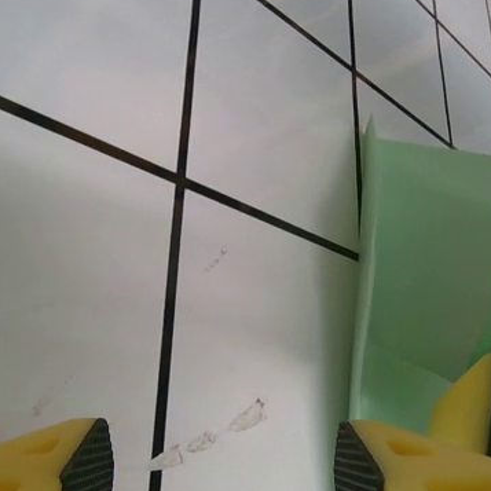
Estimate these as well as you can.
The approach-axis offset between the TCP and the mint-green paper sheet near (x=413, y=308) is 4 in.
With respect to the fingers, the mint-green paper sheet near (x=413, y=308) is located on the right.
